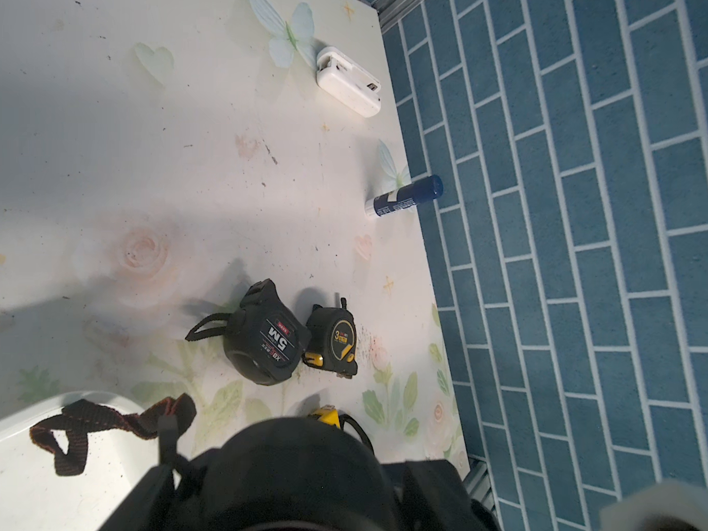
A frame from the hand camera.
The image puts the spot at [123, 349] at a depth of 22.4 cm.
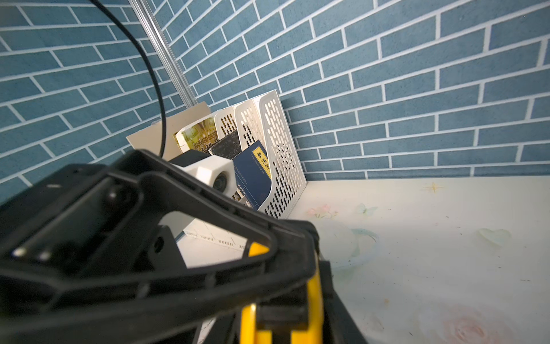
The image puts the spot at [434, 45] at a depth of 34.5 cm.
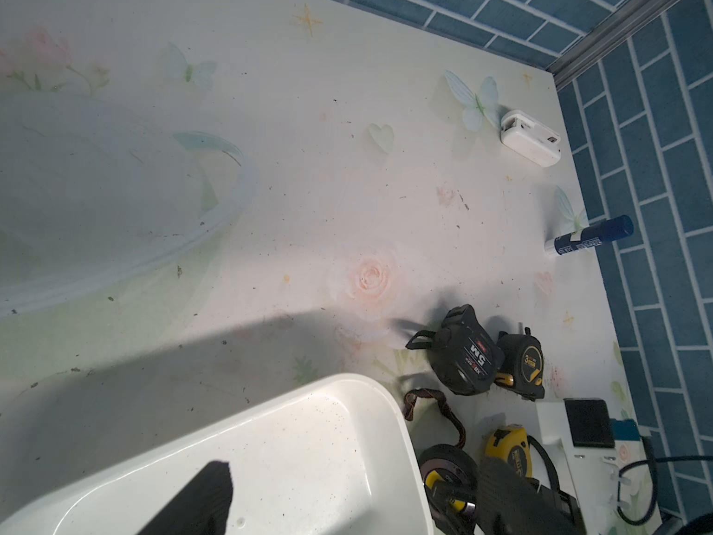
The image puts the spot at [219, 39] at a depth of 29.5 cm.
